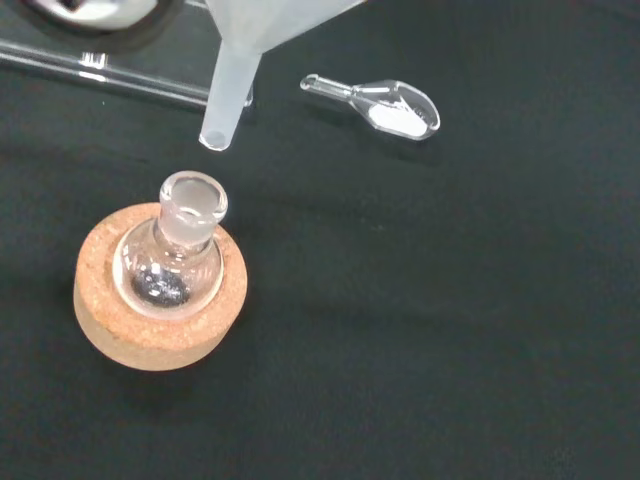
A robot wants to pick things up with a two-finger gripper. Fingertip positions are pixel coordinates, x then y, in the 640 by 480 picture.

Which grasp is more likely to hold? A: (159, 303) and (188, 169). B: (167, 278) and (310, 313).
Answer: A

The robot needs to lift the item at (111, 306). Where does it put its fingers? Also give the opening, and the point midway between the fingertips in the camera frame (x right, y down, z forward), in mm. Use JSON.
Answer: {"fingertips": [[93, 214], [258, 259]], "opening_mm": 72, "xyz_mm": [-63, -1, 267]}

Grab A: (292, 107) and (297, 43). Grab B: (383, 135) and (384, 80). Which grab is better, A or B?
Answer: B

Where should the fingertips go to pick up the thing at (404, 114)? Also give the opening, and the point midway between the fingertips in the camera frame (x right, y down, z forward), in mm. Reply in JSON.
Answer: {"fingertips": [[381, 138], [386, 78]], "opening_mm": 64, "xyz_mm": [45, -98, 447]}

